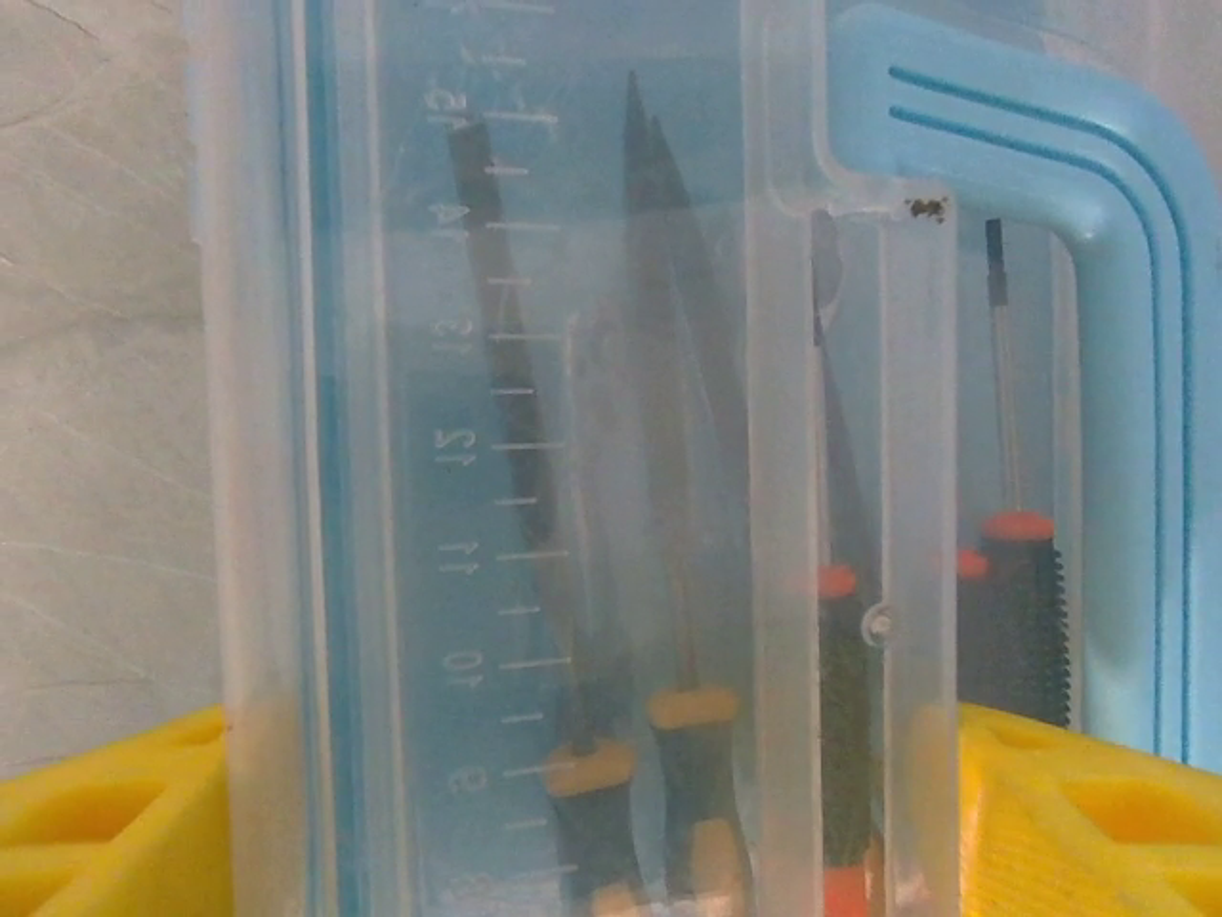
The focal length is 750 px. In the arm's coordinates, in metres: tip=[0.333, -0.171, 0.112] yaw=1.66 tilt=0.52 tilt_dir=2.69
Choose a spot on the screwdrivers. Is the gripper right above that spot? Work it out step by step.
Screwdrivers: at (665, 478)
Where the gripper would land: (493, 599)
Gap right in the image ≈ 0.009 m
Gap up in the image ≈ 0.032 m
Image right, in the arm's axes = (cos(yaw), sin(yaw)) = (cos(1.66), sin(1.66)) = (-0.089, 0.996)
Image up, in the arm's axes = (-sin(yaw), cos(yaw)) = (-0.996, -0.089)
Move = gap right × image right + gap up × image up = 0.009 × (-0.089, 0.996) + 0.032 × (-0.996, -0.089) = (-0.033, 0.006) m
Target = tip + move = (0.333, -0.171) + (-0.033, 0.006) = (0.300, -0.165) m
Length of the move = √((-0.033)² + 0.006²) = 0.034 m
Lined up (within 0.02 m)? 0.034 ≥ 0.02, so no
